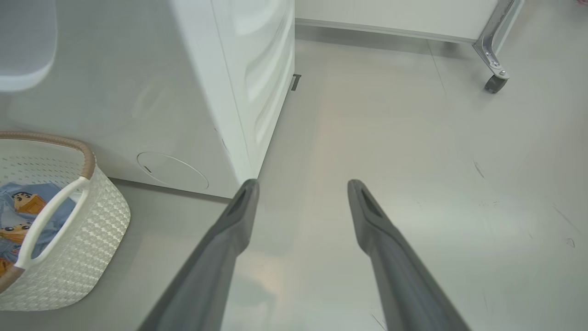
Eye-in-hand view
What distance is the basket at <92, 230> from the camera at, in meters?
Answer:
I'd say 0.299 meters.
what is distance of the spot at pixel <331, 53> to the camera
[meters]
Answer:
Roughly 0.774 meters.
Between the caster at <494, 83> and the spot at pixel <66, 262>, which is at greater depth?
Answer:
The caster at <494, 83>, by depth.
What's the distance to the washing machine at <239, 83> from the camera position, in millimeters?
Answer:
That's 280 millimeters.
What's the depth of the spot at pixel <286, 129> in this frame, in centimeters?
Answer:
It's roughly 54.5 centimeters from the lens.
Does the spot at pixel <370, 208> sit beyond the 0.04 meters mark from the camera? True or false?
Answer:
True
